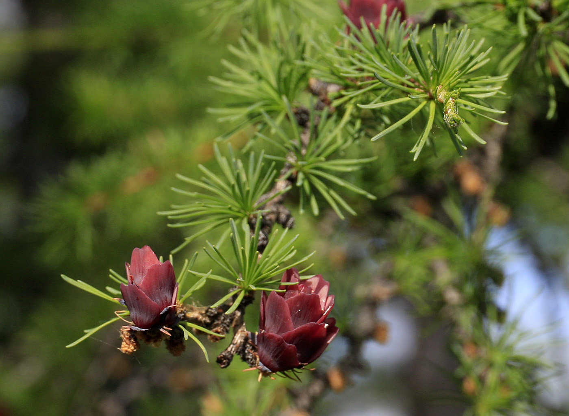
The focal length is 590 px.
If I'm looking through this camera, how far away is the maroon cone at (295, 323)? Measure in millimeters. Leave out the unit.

87

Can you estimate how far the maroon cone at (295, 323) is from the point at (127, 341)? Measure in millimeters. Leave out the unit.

26

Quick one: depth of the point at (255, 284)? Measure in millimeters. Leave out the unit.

93

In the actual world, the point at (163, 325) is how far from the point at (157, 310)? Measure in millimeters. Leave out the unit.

4

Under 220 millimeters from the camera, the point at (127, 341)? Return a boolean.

True

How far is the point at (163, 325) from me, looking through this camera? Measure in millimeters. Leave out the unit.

88

